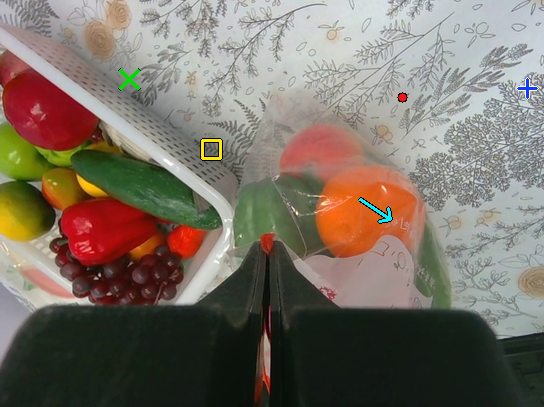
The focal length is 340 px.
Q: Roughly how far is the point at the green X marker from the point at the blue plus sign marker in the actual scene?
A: roughly 39 centimetres
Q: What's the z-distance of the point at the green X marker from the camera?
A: roughly 38 centimetres
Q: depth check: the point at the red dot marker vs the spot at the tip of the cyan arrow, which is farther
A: the point at the red dot marker
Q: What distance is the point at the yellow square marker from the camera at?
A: roughly 38 centimetres
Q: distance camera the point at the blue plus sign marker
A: roughly 26 centimetres
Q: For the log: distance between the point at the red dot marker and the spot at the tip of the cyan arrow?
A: roughly 16 centimetres
